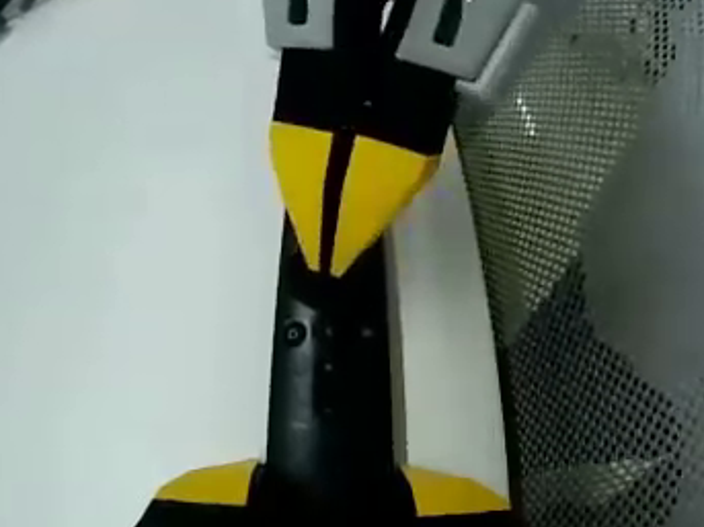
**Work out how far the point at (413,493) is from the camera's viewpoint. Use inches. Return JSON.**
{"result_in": 3.7}

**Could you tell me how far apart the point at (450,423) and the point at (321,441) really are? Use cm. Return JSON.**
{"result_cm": 4.6}

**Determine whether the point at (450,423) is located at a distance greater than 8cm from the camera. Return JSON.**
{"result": true}

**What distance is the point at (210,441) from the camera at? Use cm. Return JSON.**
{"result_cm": 13.7}

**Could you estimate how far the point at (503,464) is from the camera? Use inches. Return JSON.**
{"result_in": 5.4}

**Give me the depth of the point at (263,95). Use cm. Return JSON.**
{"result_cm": 23.5}

